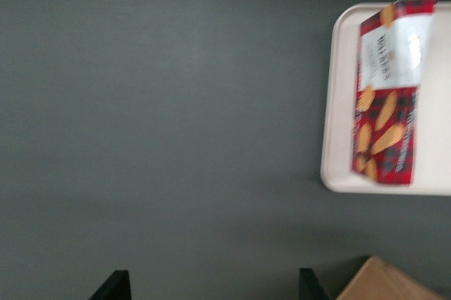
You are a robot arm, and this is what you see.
The approach-axis offset between the TCP and the red cookie box near (x=388, y=95) is 202 mm.
The z-distance from the camera to the tray near (x=332, y=109) is 432 mm.
Getting the TCP in line with the tray near (x=332, y=109) takes 162 mm to the right and 112 mm up.
